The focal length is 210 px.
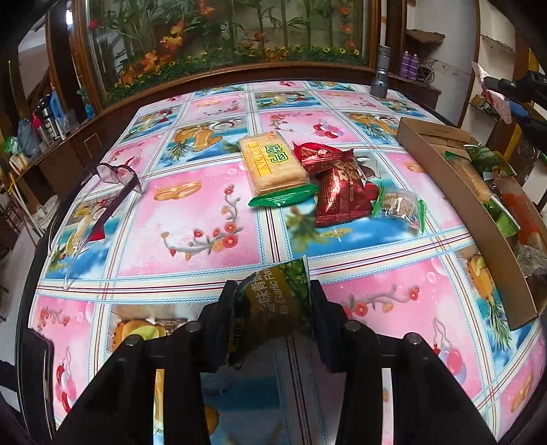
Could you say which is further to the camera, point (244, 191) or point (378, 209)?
point (244, 191)

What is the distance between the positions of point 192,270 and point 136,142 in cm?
31.5

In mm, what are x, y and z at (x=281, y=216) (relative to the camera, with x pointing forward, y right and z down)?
(171, 7, -11)

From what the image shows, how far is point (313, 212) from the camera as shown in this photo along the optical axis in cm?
17.2

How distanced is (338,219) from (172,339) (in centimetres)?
13.8

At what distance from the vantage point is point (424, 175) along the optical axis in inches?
8.02

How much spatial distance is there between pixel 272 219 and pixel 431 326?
5.85 inches

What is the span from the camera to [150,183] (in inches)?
8.45

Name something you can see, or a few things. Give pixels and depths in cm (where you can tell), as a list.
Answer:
- tablecloth [191,205]: 18.6 cm
- green pea packet [274,294]: 10.8 cm
- biscuit pack [270,164]: 18.4 cm
- small clear-wrapped sweet [400,205]
- flashlight [381,75]: 37.5 cm

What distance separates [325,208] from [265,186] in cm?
5.2

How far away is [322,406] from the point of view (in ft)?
0.273

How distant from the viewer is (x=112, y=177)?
0.698 ft

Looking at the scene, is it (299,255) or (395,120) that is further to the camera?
(395,120)

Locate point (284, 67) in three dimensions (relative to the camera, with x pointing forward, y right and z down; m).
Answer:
(0.949, 0.066, -0.946)

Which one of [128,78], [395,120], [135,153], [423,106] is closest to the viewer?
[135,153]

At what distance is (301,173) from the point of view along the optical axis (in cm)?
17.5

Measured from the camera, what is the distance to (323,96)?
0.391m

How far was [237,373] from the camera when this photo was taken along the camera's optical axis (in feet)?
0.324
